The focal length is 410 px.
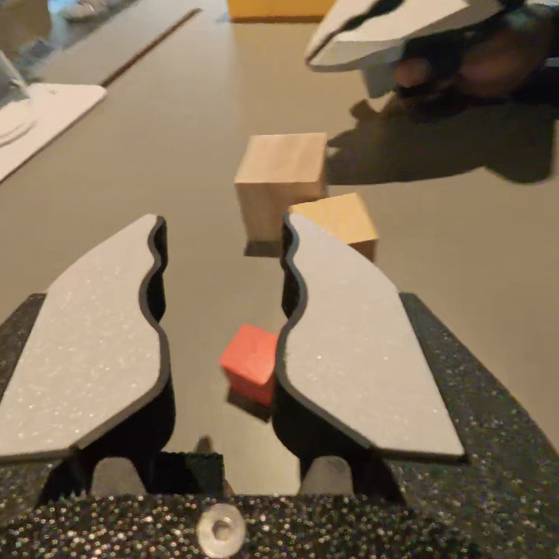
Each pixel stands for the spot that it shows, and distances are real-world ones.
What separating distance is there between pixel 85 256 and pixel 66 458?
0.055 m

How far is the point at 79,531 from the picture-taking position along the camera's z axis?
4.9 cm

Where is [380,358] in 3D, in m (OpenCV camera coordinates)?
(0.018, 0.015, 0.083)

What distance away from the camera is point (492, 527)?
2.41 inches

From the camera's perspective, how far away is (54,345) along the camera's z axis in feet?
0.248

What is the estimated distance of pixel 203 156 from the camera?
0.351 metres

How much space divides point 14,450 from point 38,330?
0.026 meters

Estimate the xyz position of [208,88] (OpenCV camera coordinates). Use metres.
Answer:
(-0.082, -0.215, 0.435)

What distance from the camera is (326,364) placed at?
0.080 meters

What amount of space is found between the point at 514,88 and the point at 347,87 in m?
0.137

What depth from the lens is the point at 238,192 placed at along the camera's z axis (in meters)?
0.245

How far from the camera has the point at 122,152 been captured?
0.372 meters

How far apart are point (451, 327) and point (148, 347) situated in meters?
0.186

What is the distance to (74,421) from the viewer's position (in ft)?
0.210

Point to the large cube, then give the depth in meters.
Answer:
(282, 174), 0.240 meters

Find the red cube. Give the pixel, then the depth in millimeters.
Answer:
(250, 358), 196 millimeters
